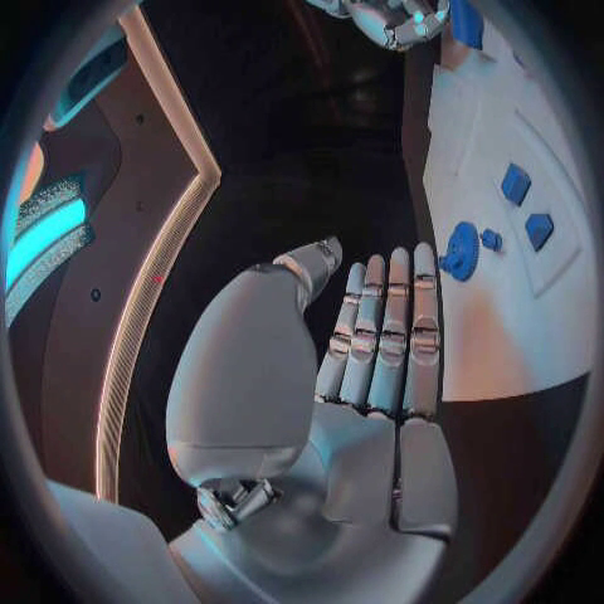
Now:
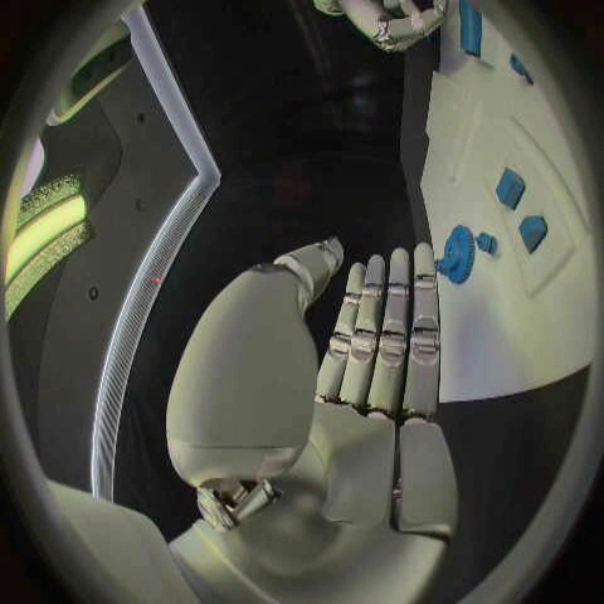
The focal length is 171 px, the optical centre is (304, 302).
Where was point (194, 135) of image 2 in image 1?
[194, 135]
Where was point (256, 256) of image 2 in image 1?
[255, 255]
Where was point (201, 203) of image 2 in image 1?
[202, 202]
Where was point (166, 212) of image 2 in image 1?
[167, 212]
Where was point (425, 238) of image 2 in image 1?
[427, 235]
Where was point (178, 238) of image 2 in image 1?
[178, 238]
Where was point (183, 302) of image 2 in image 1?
[184, 302]
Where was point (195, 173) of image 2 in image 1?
[195, 172]
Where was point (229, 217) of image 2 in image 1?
[230, 216]
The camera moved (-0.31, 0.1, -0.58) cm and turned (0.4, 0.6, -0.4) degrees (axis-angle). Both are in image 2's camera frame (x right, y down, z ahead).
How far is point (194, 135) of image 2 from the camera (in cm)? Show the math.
Match in image 1: (194, 135)
Lens distortion: too large to triangulate
Estimated depth ~ 112.6 cm
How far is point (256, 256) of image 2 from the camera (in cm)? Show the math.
Match in image 1: (255, 255)
Lens distortion: too large to triangulate
Estimated depth ~ 95.0 cm
